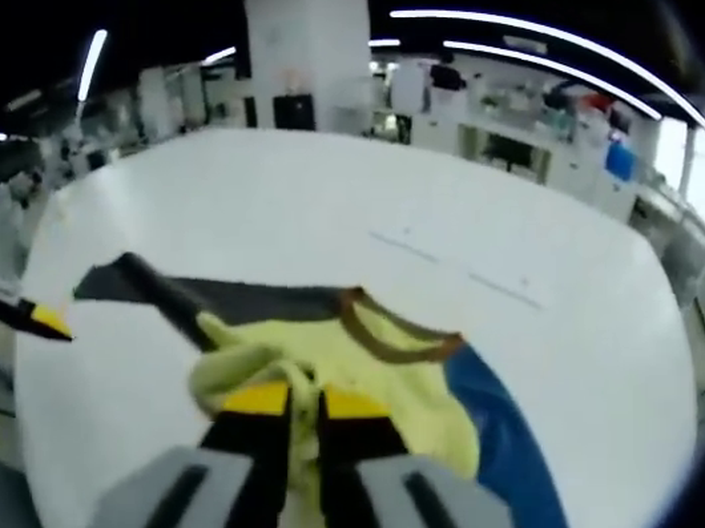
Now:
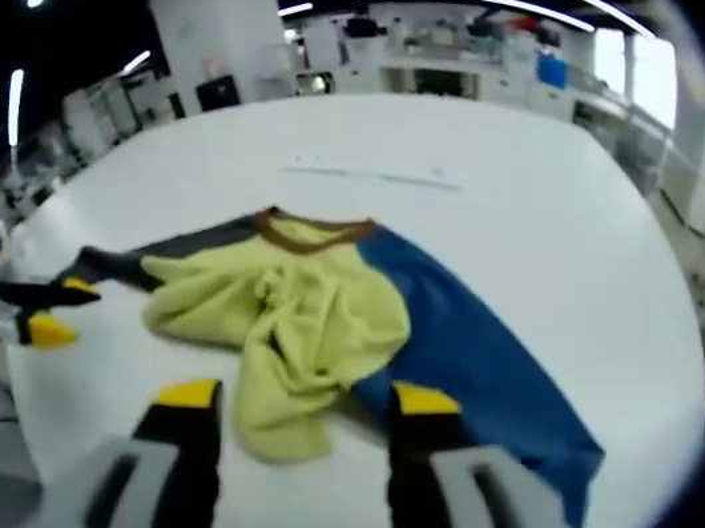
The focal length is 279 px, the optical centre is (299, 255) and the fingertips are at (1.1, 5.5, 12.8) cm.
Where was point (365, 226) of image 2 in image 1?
[453, 342]
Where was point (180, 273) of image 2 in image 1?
[239, 342]
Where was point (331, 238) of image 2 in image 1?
[419, 349]
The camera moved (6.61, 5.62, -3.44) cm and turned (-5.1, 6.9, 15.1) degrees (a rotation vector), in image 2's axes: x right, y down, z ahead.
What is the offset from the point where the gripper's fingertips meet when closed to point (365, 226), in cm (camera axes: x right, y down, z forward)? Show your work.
In image 1: (453, 342)
Lens distortion: too large to triangulate
Depth by eye ≈ 29.3 cm
Right of the camera ≈ 7.1 cm
Down from the camera ≈ -3.1 cm
From the fingertips = (right, down, depth) - fingertips = (7.1, -3.1, 29.3) - (1.1, 5.5, 12.8) = (6.0, -8.6, 16.5) cm
Between the fingers? no
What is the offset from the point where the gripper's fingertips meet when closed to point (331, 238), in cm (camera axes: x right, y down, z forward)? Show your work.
In image 1: (419, 349)
Lens distortion: too large to triangulate
Depth by eye ≈ 29.1 cm
Right of the camera = (x - centre x) * depth / focal length = (331 - 299) * 29.1 / 279 = 3.3 cm
Down from the camera = (y - centre y) * depth / focal length = (238 - 255) * 29.1 / 279 = -1.8 cm
From the fingertips = (right, down, depth) - fingertips = (3.3, -1.8, 29.1) - (1.1, 5.5, 12.8) = (2.2, -7.3, 16.3) cm
Between the fingers? no
